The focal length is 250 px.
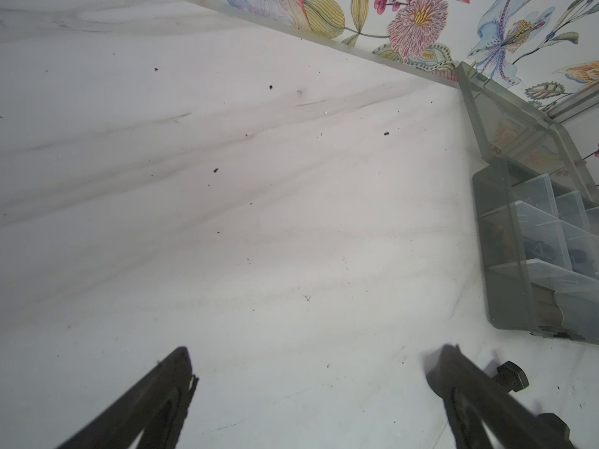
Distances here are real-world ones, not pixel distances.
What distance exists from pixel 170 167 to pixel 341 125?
179 millimetres

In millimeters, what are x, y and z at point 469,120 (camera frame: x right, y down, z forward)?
(270, -154, 377)

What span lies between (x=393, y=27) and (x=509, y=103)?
0.28 meters

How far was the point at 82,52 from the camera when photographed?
0.20 m

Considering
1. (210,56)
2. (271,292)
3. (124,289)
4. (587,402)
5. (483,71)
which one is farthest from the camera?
(483,71)

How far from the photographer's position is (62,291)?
0.16 m

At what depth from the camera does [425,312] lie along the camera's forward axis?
25.0 centimetres

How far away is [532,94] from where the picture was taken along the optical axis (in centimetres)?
50.2

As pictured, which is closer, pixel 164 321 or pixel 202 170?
pixel 164 321

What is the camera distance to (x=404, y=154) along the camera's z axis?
30.4 cm

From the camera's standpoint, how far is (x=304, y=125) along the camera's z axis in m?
0.26

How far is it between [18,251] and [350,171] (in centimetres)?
25.4

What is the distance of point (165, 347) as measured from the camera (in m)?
0.17

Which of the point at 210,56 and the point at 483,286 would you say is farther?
the point at 483,286

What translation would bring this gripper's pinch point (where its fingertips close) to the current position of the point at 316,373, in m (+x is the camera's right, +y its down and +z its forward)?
(0.007, 0.060, 0.102)

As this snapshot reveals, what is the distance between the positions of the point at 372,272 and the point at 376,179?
0.323 feet

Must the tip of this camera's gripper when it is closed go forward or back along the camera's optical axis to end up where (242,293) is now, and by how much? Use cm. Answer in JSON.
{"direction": "forward", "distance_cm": 10.0}

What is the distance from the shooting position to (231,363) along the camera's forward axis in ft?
0.60

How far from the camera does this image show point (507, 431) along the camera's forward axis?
6.0 cm

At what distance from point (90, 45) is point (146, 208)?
13.6 cm

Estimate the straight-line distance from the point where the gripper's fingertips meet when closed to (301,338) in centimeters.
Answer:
11.2

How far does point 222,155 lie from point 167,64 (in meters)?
0.09

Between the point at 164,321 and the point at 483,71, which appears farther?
the point at 483,71

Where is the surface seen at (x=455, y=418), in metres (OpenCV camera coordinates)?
(0.053, 0.061, 0.082)

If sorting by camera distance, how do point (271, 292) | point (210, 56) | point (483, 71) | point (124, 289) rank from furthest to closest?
point (483, 71) > point (210, 56) > point (271, 292) > point (124, 289)

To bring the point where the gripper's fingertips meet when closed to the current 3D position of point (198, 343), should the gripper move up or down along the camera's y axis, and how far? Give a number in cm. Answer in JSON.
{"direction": "down", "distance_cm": 2.8}

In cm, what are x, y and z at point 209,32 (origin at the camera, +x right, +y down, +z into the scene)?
(-8.9, -17.8, 25.2)
